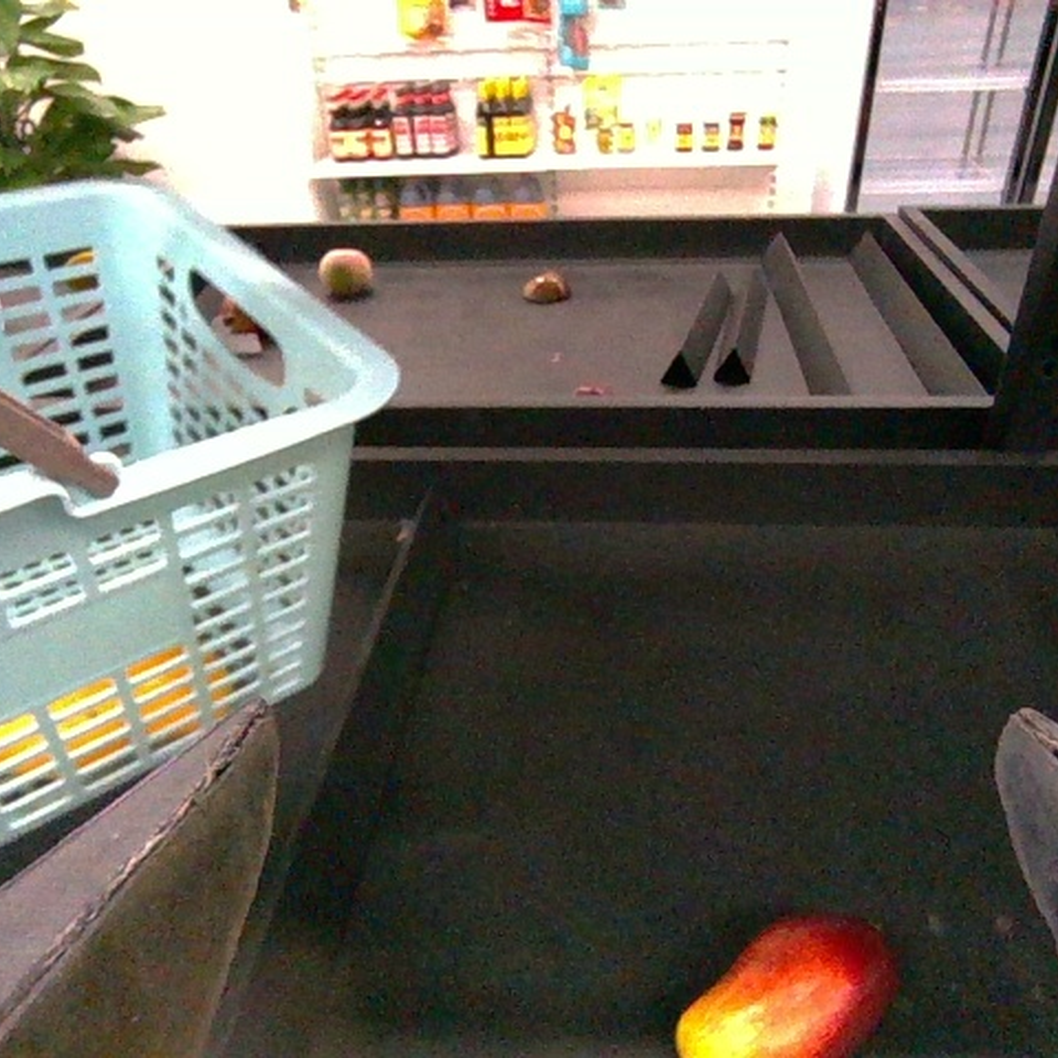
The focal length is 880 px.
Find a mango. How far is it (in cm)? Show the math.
Position in the image: (787, 992)
Opposite edges: (713, 986), (895, 986)
Size in pixels = 895 - 713 = 182 px
Physical size ≈ 8.9 cm
Distance = focal length · physical size / size in pixels = 880 · 8.9 / 182 = 43.0 cm
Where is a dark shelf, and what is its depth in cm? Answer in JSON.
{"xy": [741, 662], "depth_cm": 69.1}
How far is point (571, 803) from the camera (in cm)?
58.4
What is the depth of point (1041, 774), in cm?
9.2
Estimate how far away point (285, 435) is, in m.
0.350
